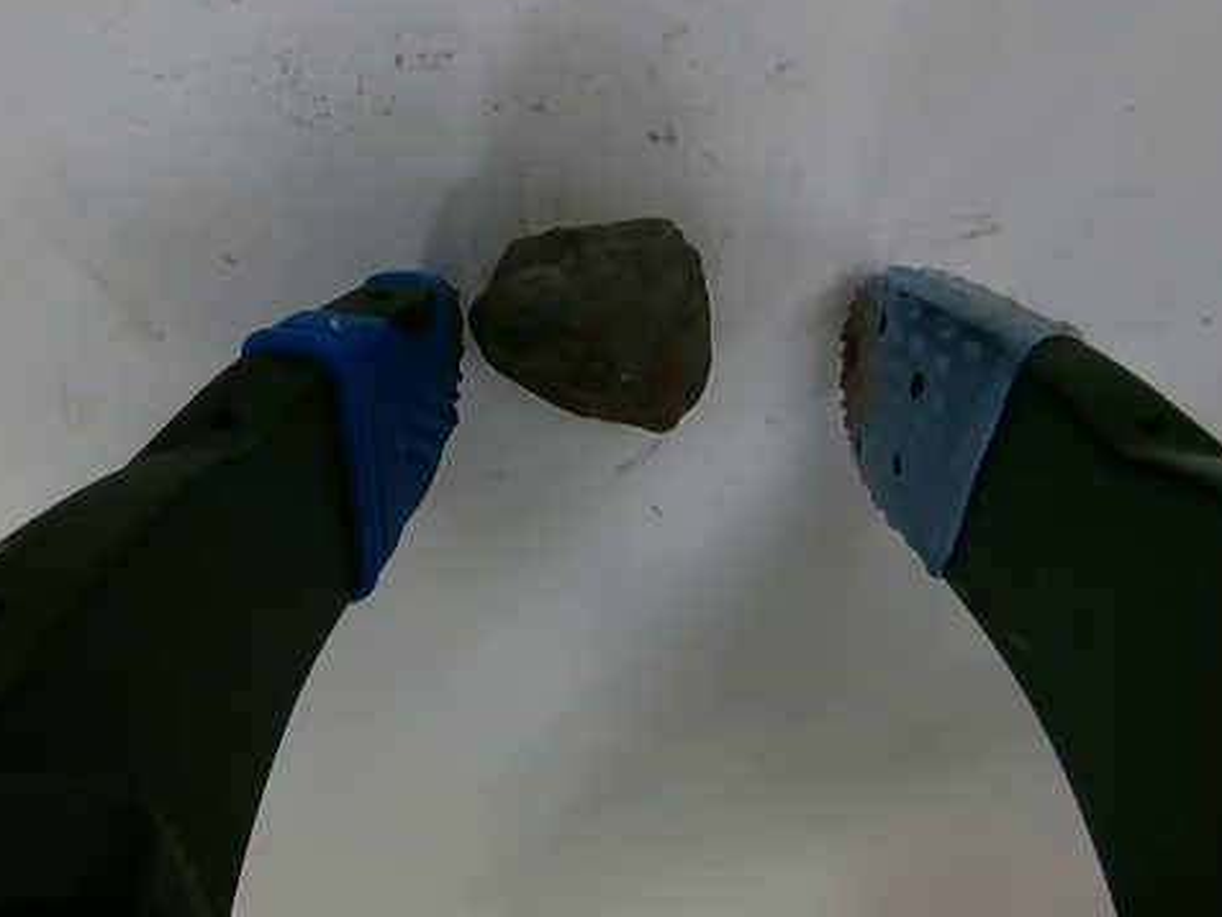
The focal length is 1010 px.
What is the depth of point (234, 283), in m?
0.117
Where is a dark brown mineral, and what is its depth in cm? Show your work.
Location: (591, 314)
Edge pixels: (471, 324), (709, 324)
Apparent size = 709 - 471 = 238 px
Actual size ≈ 2.5 cm
Depth = focal length * actual size / apparent size = 1010 * 2.5 / 238 = 10.6 cm
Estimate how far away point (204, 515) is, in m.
0.082
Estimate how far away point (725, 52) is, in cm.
10.4
